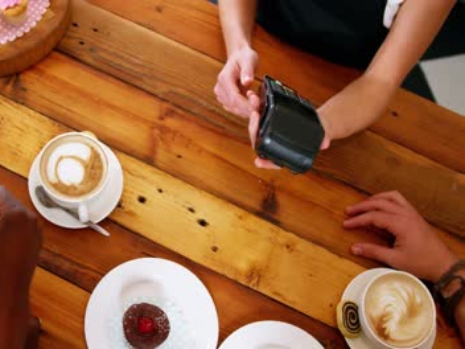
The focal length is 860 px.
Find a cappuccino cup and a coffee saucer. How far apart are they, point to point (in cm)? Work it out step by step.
Cappuccino cup: at (74, 171), depth ≈ 129.0 cm
Coffee saucer: at (93, 205), depth ≈ 131.3 cm
Difference across the image ≈ 5.8 cm
Depth difference = 131.3 − 129.0 = 2.3 cm
Distance = √(difference across the image² + depth difference²) = √(5.8² + 2.3²) = 6.2 cm
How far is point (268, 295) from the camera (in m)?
1.307
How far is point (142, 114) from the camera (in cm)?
141.0
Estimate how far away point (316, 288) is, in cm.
131.7
